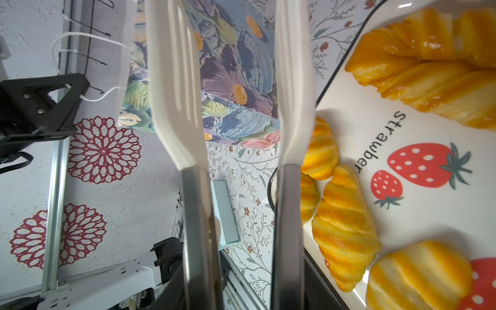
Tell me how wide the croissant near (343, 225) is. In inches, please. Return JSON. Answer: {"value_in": 3.0}
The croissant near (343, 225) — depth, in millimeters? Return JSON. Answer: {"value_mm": 211}
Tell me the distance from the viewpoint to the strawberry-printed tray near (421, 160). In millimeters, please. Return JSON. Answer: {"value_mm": 197}
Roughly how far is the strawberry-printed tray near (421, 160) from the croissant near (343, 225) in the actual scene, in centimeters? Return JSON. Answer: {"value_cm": 11.1}
